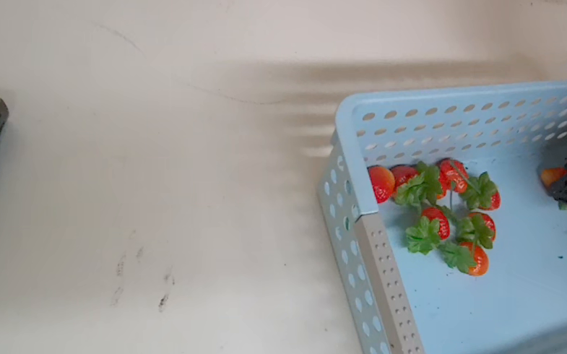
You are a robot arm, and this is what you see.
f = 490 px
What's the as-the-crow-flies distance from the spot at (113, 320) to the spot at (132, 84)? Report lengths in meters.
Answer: 0.145 m.
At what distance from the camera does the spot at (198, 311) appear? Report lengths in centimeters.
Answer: 28.6 cm.
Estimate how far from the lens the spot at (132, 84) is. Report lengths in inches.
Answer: 13.5 in.
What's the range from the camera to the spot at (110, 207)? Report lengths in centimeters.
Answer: 30.3 cm.
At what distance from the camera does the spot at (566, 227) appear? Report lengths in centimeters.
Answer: 37.5 cm.
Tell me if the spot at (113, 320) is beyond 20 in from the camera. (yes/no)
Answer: No.
